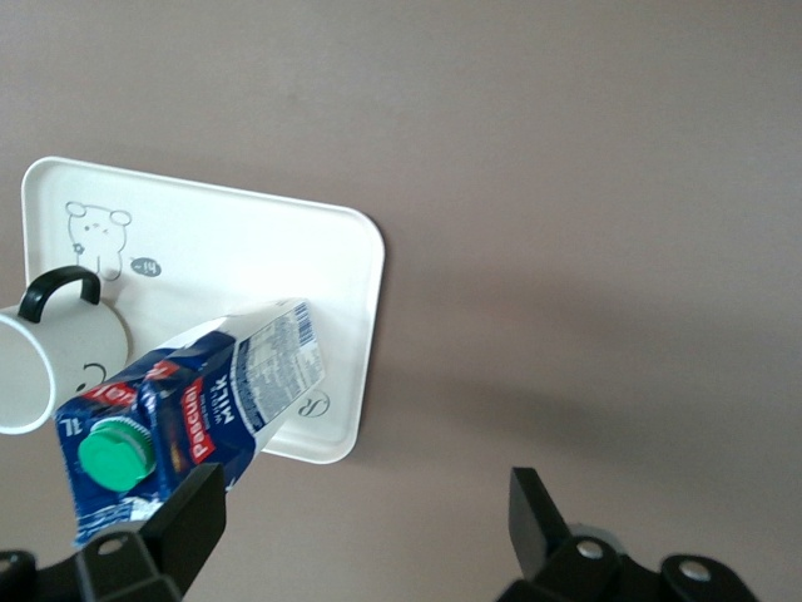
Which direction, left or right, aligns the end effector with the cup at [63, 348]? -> left
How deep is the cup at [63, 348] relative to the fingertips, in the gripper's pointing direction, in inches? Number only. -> 8
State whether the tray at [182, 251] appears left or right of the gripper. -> left
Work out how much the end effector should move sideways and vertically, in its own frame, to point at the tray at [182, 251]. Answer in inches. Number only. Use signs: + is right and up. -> (-7, 3)
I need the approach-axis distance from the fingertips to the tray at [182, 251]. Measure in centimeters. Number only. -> 25
